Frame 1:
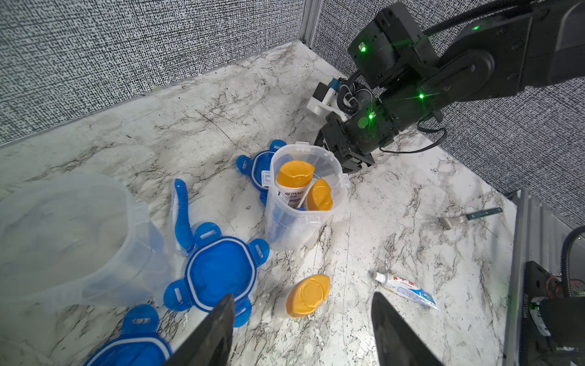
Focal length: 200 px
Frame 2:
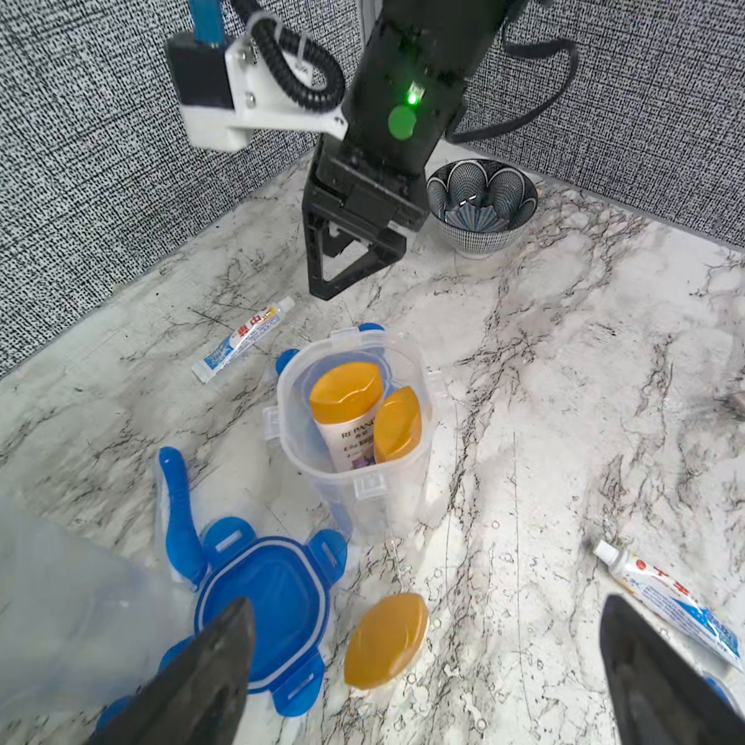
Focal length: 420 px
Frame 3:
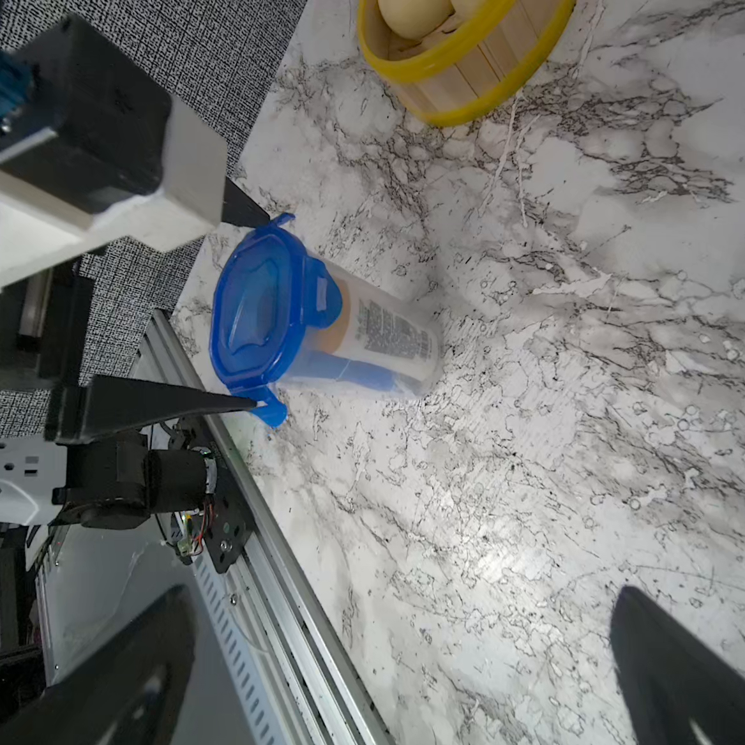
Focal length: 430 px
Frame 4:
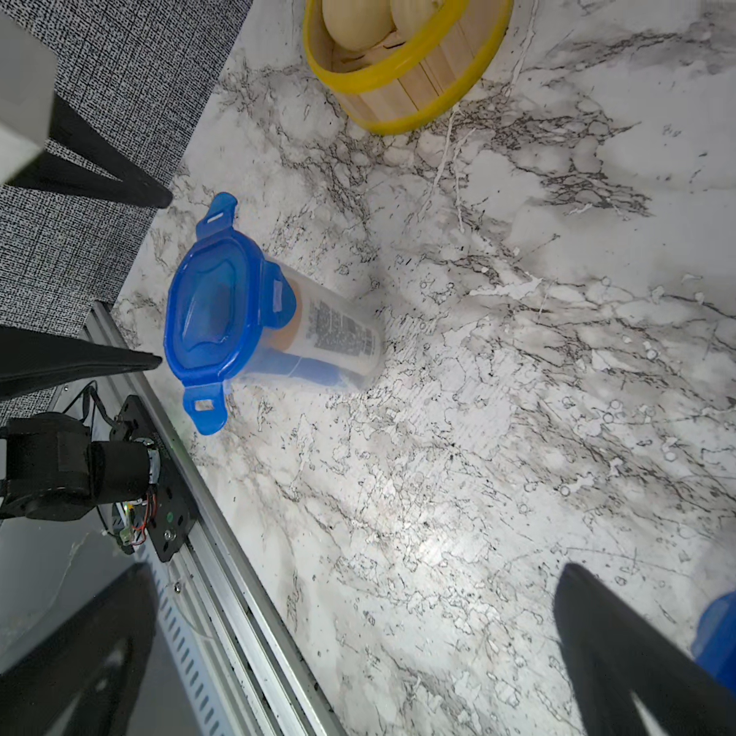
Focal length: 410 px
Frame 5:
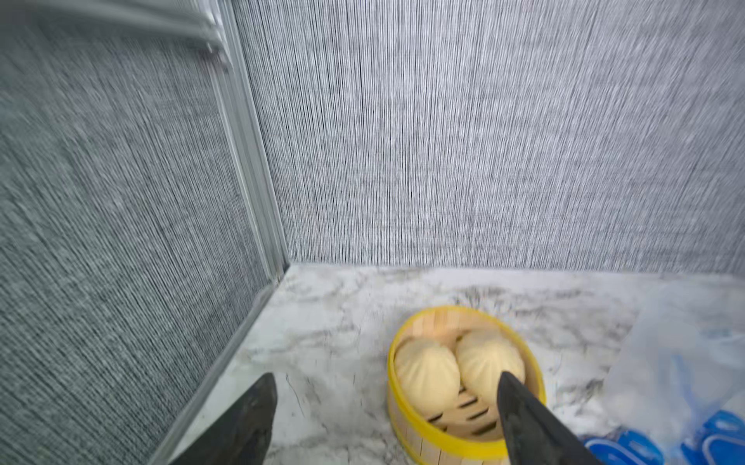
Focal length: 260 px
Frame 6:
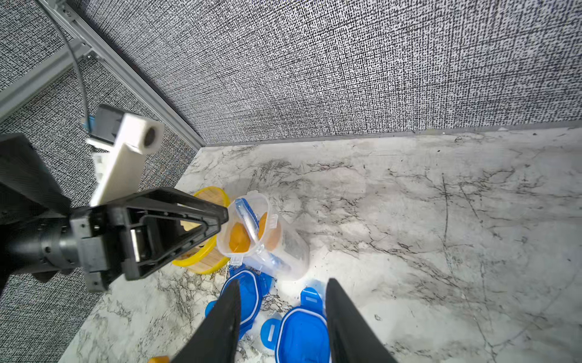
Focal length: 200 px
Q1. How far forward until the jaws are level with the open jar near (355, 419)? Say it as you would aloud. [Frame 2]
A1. thirteen centimetres

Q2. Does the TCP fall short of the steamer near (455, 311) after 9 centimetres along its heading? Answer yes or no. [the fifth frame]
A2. yes

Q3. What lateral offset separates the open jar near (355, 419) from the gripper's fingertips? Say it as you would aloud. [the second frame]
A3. left by three centimetres

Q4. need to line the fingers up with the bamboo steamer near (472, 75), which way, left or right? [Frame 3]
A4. right

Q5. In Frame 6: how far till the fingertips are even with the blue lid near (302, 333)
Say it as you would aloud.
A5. ten centimetres

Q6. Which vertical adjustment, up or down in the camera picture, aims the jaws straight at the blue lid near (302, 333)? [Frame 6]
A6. down

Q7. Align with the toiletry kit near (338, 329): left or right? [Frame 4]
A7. left

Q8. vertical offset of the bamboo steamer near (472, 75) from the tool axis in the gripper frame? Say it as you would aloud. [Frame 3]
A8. up by thirteen centimetres

